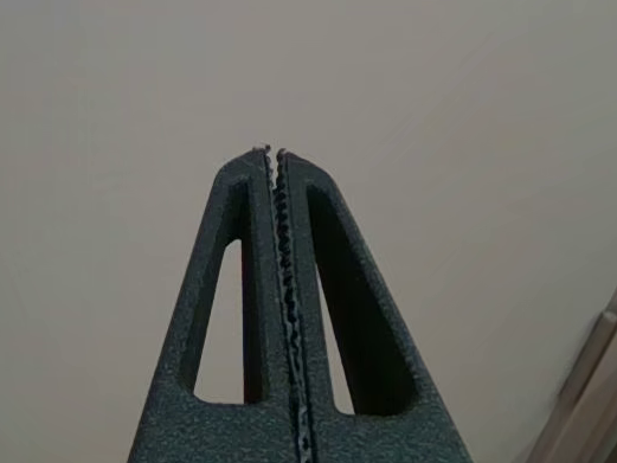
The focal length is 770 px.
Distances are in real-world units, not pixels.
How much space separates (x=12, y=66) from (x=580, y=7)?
396 mm

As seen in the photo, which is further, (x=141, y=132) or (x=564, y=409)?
(x=564, y=409)

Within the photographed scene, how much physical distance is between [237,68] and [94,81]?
0.10 meters

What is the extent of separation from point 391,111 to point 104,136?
0.705 feet

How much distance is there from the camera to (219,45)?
52.7cm

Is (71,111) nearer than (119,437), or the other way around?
(71,111)

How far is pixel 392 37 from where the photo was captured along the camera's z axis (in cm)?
54.3

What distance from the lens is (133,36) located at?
1.687ft

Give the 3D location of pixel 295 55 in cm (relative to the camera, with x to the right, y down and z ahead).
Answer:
(-1.1, -12.5, 54.1)

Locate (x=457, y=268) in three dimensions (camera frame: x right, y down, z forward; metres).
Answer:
(0.125, 0.031, 0.689)

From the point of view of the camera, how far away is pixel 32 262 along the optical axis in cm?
62.1

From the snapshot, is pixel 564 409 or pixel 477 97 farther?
pixel 564 409

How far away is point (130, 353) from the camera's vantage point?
700 millimetres

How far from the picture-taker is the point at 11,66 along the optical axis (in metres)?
0.51

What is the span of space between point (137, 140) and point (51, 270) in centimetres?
15.1

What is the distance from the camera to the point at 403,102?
577mm

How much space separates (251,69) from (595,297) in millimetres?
395

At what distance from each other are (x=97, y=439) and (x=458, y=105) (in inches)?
19.20

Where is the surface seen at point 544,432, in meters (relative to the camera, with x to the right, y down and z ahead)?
(0.245, 0.214, 0.858)

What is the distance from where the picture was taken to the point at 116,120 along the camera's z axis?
0.55 meters

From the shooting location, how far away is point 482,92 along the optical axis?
22.89 inches
